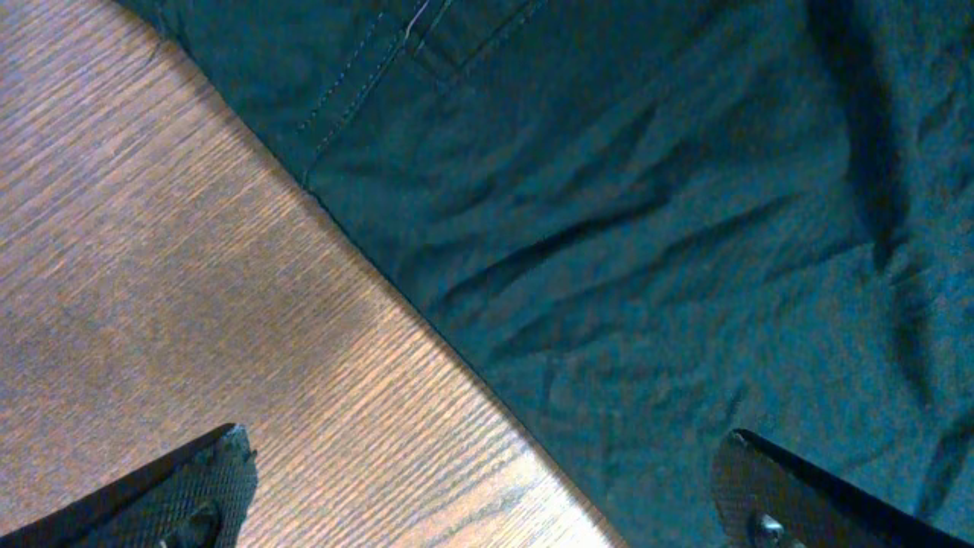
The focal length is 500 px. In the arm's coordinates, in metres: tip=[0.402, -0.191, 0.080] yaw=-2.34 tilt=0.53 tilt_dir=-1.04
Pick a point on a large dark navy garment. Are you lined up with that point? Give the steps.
Large dark navy garment: at (647, 183)
Where the gripper would land: (445, 385)
Offset right in the picture ~ 0.084 m
Offset up in the picture ~ 0.081 m
Picture right, in the arm's axes = (cos(yaw), sin(yaw)) = (cos(-2.34), sin(-2.34)) = (-0.696, -0.718)
Picture up, in the arm's axes = (-sin(yaw), cos(yaw)) = (0.718, -0.696)
Move = offset right * picture right + offset up * picture up = 0.084 * (-0.696, -0.718) + 0.081 * (0.718, -0.696) = (0.000, -0.117) m
New position = tip + move = (0.402, -0.191) + (0.000, -0.117) = (0.402, -0.308) m
Length of the move = sqrt(0.000**2 + (-0.117)**2) = 0.117 m
Lined up (within 0.02 m)? 0.117 >= 0.02, so no
